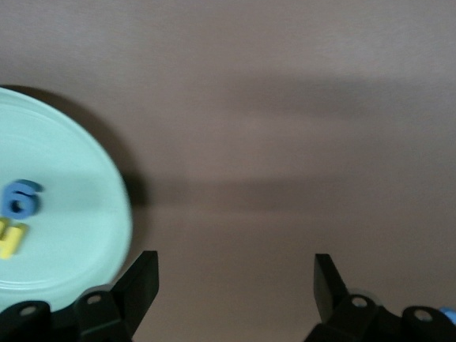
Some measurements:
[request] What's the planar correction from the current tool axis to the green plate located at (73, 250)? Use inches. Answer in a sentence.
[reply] Move the gripper 5.9in to the left and 1.2in down.
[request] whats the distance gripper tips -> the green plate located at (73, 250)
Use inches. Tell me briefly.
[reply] About 7.3in.
